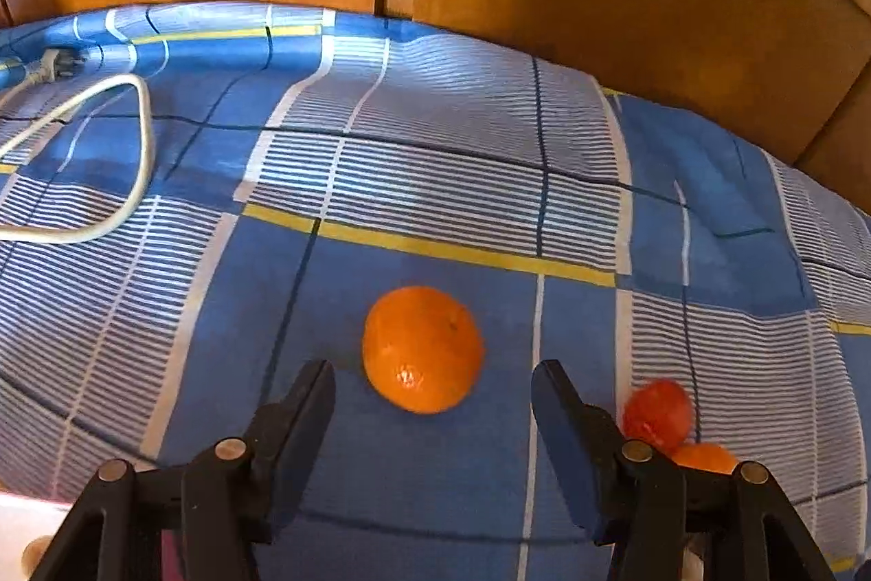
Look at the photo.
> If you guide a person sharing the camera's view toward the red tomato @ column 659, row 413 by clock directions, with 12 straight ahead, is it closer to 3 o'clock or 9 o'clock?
3 o'clock.
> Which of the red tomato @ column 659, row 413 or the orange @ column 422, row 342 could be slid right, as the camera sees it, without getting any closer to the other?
The red tomato.
